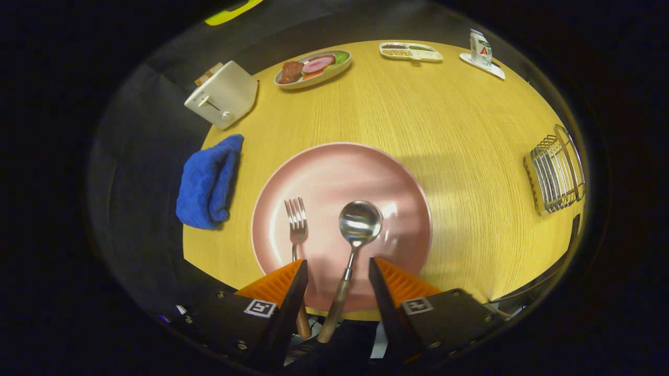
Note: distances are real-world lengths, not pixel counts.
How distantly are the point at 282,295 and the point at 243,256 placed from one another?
16.5 cm

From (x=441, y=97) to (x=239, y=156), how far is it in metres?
0.36

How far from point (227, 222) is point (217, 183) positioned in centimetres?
7.5

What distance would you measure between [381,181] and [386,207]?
0.03 m

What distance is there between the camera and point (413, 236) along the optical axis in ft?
0.47

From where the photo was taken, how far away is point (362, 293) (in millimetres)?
139

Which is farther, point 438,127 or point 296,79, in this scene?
point 296,79

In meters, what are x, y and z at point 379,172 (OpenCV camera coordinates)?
(0.041, -0.027, 0.170)

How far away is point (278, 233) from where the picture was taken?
7.52 inches

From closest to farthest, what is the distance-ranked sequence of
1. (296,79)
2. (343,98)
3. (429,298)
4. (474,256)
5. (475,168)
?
(429,298), (474,256), (475,168), (343,98), (296,79)

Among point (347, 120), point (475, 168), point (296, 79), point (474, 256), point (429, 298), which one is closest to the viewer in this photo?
point (429, 298)

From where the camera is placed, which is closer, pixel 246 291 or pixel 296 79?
pixel 246 291

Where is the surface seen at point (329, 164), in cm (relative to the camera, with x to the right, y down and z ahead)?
(-1.2, -3.9, 19.1)

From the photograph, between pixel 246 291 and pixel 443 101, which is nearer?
pixel 246 291

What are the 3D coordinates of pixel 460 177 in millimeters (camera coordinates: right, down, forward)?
(132, -21, 153)

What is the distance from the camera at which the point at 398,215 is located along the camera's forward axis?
6.17 inches

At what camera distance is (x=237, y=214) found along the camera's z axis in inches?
9.17

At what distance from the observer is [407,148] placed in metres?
0.18

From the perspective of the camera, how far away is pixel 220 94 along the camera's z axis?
8.88 inches

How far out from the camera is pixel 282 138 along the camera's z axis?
0.25 metres

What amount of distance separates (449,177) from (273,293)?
0.20 meters

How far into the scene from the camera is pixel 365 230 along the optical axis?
0.521 feet

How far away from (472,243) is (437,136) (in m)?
0.15
